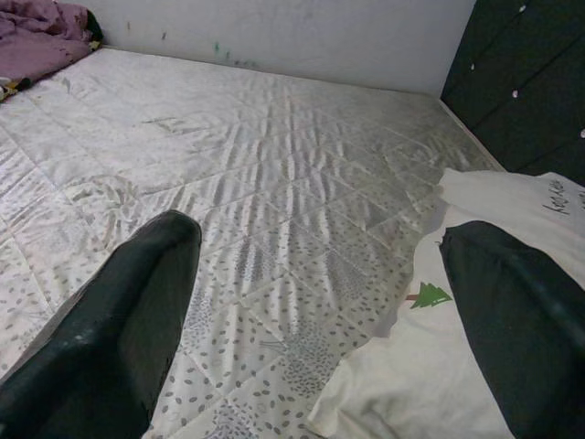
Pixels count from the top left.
Q1. So how far away from us is pixel (x=271, y=358) in this picture?
A1. About 44.5 centimeters.

Q2. I'm checking: pixel (x=515, y=259) further than 4.2 centimeters from the camera? Return a boolean.
A2. True

Q3. distance from camera to pixel (x=389, y=238)?
A3. Around 66.6 centimeters.

Q4. I want to know how far pixel (x=365, y=415) is from the camera.
A4. I'd estimate 36.8 centimeters.

Q5. How far away does pixel (x=56, y=91) sit from the point where this was shot?
A5. Looks like 94.7 centimeters.

Q6. What's the camera's distance to pixel (x=26, y=273)?
A6. Close to 49.3 centimeters.

Q7. depth of pixel (x=357, y=233)
A7. I'd say 66.1 centimeters.

